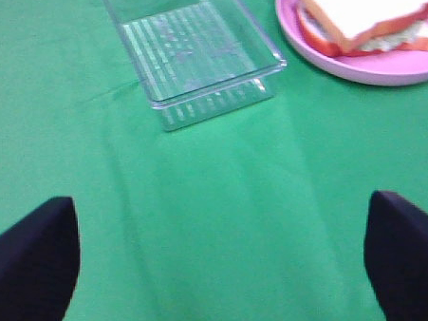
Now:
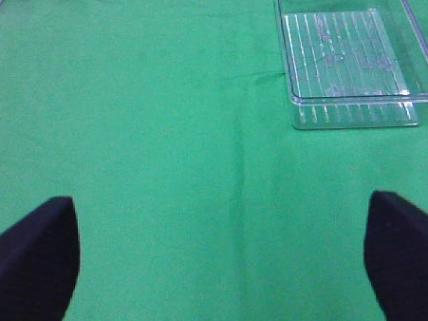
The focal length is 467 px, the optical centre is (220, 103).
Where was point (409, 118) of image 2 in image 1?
[263, 91]
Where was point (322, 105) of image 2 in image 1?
[184, 102]
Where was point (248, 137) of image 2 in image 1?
[121, 154]
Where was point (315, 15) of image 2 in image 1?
[153, 18]
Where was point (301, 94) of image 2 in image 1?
[161, 97]
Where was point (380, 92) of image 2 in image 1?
[232, 75]
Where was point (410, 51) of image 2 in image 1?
[246, 31]
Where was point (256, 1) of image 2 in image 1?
[92, 17]
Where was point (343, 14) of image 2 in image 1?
[179, 11]
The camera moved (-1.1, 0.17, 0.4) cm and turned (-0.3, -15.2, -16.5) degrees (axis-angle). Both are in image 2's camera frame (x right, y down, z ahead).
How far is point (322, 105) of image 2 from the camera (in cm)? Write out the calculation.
Match in image 1: (184, 102)
Lens distortion: small
With the camera's turn undone = (184, 102) rotated by (0.3, 15.2, 16.5) degrees = (309, 107)
Shift in x = 309 - 322 = -13 px
Pixels from centre = 309 - 220 = 89 px
Depth = (focal length · move right - pixels from centre · move ahead) / shift = (467 · (-1.1) - 89 · 0.4) / (-13) = (-513.7 - 35.6) / (-13) = -549.3 / (-13) = 42.3 cm
